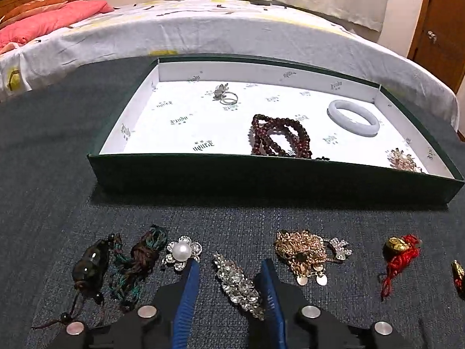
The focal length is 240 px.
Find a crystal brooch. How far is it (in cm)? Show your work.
Location: (238, 291)
Endpoints: (226, 295), (248, 278)
Size in the image = sqrt((248 - 226)^2 + (295 - 278)^2) = 28 px
Physical size: about 1.4 cm
Depth = focal length * physical size / size in the image = 240 * 1.4 / 28 = 12.0 cm
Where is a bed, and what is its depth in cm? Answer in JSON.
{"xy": [191, 32], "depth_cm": 43.2}
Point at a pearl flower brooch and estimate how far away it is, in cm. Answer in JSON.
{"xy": [181, 254], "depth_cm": 12.8}
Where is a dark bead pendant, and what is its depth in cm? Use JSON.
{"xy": [91, 267], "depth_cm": 11.1}
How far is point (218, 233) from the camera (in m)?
0.144
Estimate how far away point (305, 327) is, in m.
0.071
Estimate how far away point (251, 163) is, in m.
0.138
